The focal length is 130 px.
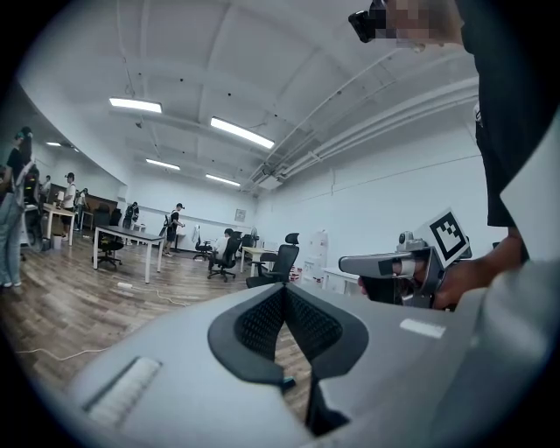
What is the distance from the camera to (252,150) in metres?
3.31

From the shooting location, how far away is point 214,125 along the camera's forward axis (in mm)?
1827

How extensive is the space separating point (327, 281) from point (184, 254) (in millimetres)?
5058

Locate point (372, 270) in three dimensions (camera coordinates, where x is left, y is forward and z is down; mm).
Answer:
(-117, 148, 64)

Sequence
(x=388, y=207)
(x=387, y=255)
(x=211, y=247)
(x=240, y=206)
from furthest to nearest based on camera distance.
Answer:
(x=240, y=206) → (x=211, y=247) → (x=388, y=207) → (x=387, y=255)

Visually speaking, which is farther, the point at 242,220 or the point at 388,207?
the point at 242,220

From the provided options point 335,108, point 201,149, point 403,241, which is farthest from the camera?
point 201,149

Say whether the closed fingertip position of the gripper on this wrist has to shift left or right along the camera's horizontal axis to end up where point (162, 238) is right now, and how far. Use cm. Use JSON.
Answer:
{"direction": "left", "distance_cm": 241.9}

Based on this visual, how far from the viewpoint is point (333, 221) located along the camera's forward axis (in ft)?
8.01

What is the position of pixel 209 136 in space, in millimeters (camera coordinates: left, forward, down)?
(1833, 2724, -2155)

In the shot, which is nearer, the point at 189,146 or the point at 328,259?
the point at 328,259

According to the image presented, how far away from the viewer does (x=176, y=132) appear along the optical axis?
2675mm

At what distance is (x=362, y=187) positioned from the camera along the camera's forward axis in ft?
6.69

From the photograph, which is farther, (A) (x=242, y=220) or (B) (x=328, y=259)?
(A) (x=242, y=220)

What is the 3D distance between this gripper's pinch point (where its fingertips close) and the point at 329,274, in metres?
1.73

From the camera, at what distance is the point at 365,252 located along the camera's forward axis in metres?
1.82

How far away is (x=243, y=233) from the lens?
5985 millimetres

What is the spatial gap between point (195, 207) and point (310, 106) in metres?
5.34

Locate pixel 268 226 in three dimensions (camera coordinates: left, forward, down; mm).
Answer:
(529, 4773, 158)

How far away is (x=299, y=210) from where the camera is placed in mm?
3395

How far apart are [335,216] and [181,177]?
5980 mm

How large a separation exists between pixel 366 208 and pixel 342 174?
0.91m

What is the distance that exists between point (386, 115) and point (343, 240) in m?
2.06

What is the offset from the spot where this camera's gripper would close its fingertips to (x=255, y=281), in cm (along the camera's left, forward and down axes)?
(40.1, 165.2, 79.3)

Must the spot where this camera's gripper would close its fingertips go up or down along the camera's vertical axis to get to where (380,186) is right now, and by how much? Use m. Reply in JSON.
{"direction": "up", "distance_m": 0.606}

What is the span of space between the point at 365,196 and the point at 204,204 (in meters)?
5.68

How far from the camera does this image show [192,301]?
60.63 inches
